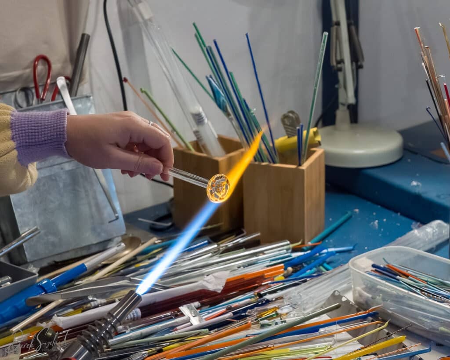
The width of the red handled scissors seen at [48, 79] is 0.08 meters.
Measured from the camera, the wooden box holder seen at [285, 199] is 1.34 meters away.
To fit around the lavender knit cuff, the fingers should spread 0.07 meters.
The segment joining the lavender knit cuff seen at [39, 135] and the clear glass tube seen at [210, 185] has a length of 0.23 meters.
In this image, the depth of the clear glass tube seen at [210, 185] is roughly 1.06 meters.
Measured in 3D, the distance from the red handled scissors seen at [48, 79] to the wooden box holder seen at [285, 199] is 0.44 meters.
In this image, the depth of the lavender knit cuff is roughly 1.05 meters.
